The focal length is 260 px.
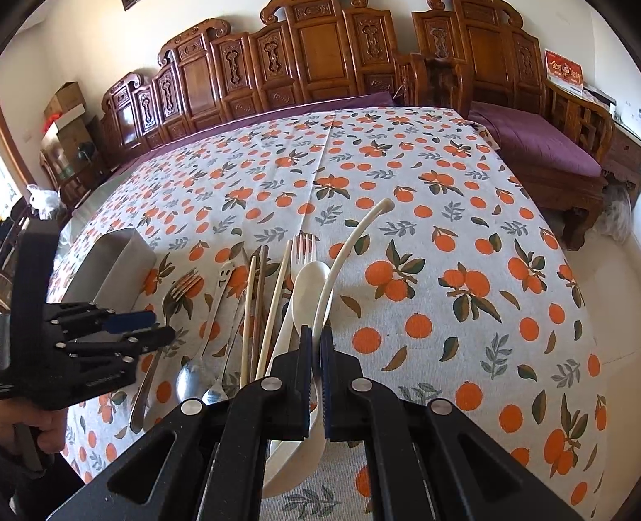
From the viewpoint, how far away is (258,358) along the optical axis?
0.18 m

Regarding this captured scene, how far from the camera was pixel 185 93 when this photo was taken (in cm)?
109.7

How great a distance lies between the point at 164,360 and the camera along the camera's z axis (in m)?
0.19

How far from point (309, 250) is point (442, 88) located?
0.83m

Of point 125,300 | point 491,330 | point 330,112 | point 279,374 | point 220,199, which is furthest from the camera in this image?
point 330,112

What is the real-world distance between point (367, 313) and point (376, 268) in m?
0.04

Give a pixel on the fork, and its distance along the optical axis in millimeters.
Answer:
(174, 299), 243 millimeters

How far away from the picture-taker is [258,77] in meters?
1.02

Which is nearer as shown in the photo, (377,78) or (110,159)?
(377,78)

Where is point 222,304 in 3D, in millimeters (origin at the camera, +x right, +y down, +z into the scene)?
(-92, 41, 227)

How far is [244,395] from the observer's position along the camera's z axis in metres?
0.07

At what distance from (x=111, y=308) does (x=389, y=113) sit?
61.4 centimetres

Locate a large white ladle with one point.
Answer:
(338, 265)

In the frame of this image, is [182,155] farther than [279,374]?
Yes

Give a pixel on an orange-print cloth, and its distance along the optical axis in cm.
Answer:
(442, 224), 24.2 cm

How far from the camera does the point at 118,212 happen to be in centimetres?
46.8

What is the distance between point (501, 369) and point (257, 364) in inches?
7.30

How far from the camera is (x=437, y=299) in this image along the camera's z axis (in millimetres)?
190

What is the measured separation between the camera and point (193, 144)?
638 mm

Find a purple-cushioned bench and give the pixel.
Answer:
[541,145]

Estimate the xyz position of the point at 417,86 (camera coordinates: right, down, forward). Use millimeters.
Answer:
(257, -463, 526)
